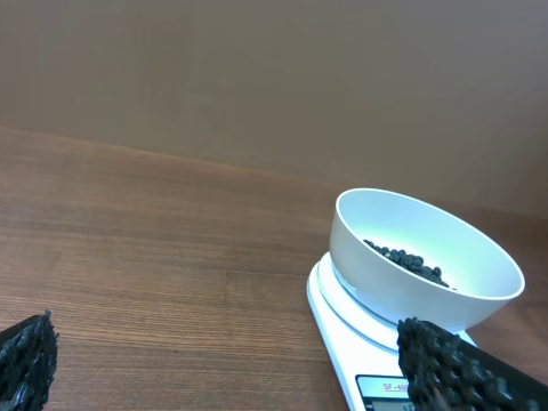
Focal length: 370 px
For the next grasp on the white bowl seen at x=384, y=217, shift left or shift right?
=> Right
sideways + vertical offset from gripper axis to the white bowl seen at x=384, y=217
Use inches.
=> 6.4 in to the right, then 4.7 in down
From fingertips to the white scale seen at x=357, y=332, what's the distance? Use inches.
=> 10.1 in
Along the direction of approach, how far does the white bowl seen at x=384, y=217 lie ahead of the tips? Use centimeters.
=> 29.3 cm
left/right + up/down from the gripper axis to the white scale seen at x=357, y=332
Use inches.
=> 4.1 in to the right, then 6.5 in down
